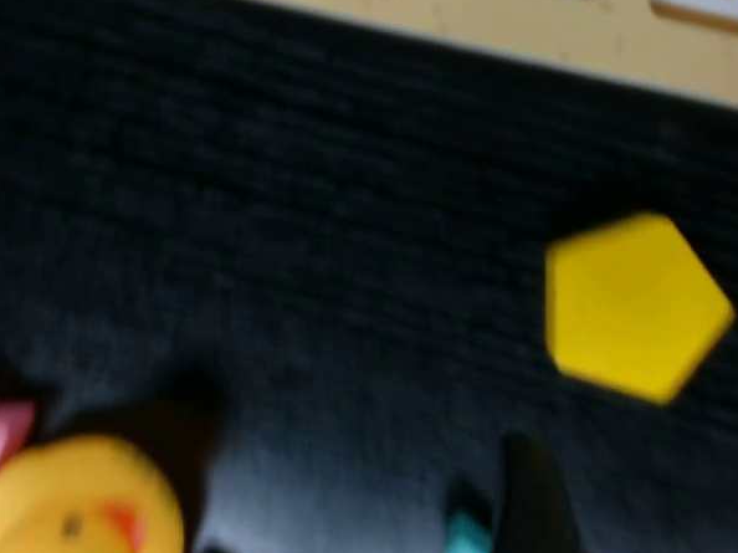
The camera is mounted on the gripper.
How far does the point at (178, 361) lie from the point of view of this shot? -> 17.4 centimeters
If I'm looking through this camera, how far away is the point at (288, 5)? -> 15.7 centimeters
The point at (596, 114) is how far from the camera? -> 15.8 centimeters
how far away is the point at (293, 457) from the point at (596, 114) -> 10.2 centimeters
